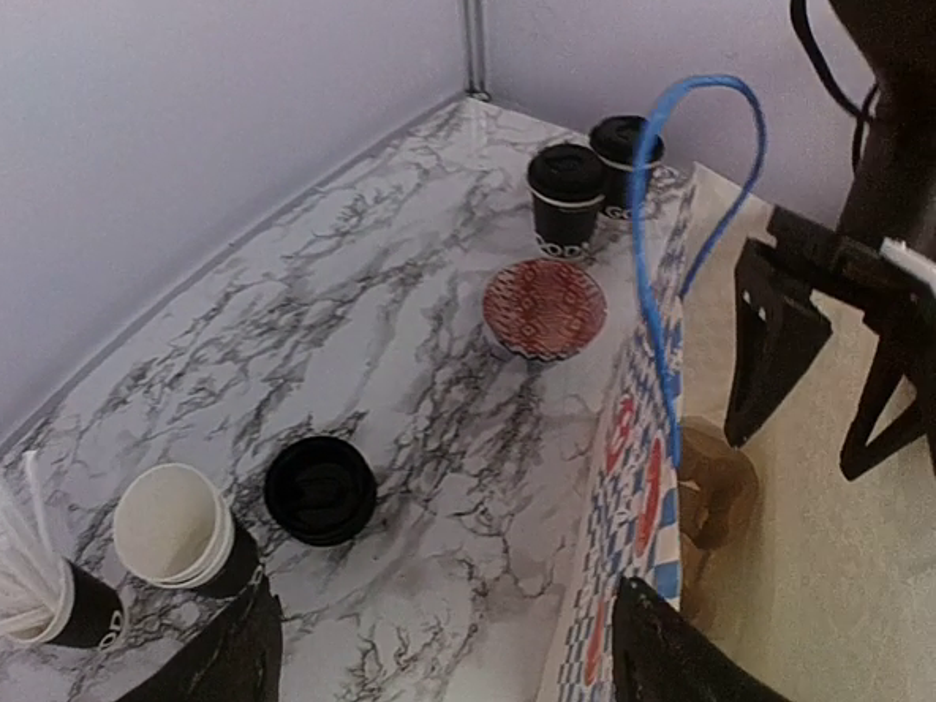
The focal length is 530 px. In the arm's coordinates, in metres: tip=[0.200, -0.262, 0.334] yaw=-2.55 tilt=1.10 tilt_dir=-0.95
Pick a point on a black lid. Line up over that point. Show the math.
Black lid: pixel (320, 481)
Where the gripper would land: (474, 674)
Offset right in the image ≈ -0.125 m
Offset up in the image ≈ 0.158 m
Image right, in the arm's axes = (cos(yaw), sin(yaw)) = (cos(-2.55), sin(-2.55)) = (-0.830, -0.558)
Image up, in the arm's axes = (-sin(yaw), cos(yaw)) = (0.558, -0.830)
Move = offset right × image right + offset up × image up = -0.125 × (-0.830, -0.558) + 0.158 × (0.558, -0.830) = (0.192, -0.061) m
Target = tip + move = (0.200, -0.262) + (0.192, -0.061) = (0.392, -0.323) m
Length of the move = √(0.192² + (-0.061)²) = 0.201 m
Lined up already (within 0.02 m)? 0.201 ≥ 0.02, so no
